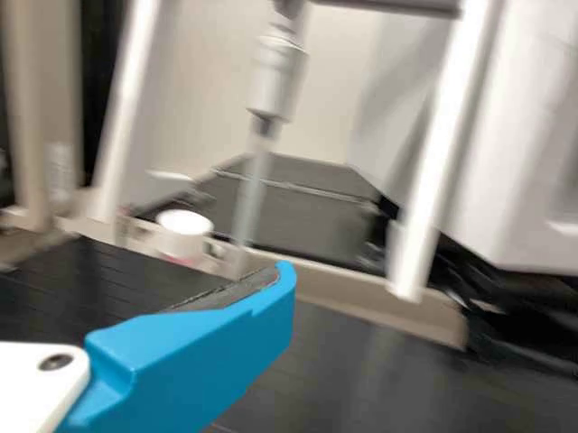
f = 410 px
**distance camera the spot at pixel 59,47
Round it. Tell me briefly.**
About 0.32 metres from the camera.

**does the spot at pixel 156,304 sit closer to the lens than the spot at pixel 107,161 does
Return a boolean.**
True

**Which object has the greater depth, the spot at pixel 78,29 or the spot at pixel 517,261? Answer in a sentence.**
The spot at pixel 78,29 is deeper.

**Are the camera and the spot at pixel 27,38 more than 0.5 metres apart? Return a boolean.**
False

